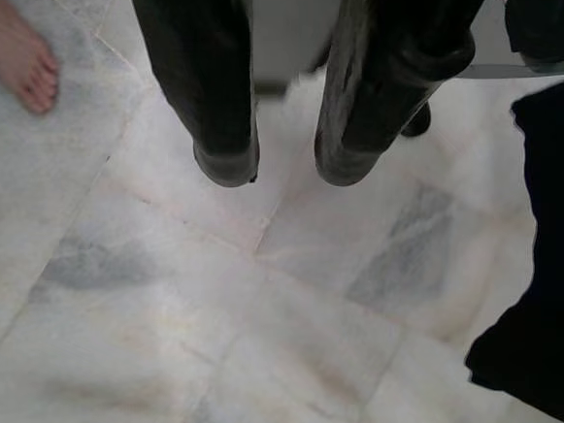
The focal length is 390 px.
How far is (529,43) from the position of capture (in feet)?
1.01

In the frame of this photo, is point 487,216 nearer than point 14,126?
No

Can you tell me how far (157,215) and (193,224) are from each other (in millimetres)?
57

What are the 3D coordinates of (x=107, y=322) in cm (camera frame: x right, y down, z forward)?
(-27.1, 17.3, 59.2)

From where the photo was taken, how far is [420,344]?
67.9 cm

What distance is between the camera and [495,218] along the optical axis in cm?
68.5

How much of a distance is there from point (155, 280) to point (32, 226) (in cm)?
19.8

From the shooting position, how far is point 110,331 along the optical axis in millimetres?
593

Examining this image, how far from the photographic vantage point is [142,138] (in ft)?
1.90

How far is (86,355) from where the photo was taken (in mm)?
589

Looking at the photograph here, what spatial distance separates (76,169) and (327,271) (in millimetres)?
422

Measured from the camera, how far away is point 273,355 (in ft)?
2.08

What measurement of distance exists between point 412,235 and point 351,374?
0.26m

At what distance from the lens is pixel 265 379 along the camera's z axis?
2.089 ft

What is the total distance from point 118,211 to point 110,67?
21.1 centimetres

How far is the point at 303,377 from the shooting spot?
0.65 meters

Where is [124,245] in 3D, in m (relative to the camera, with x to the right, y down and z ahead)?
(-0.244, 0.054, 0.592)

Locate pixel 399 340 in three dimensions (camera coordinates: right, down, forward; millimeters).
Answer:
(204, 224, 671)

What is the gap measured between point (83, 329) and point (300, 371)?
0.35 metres
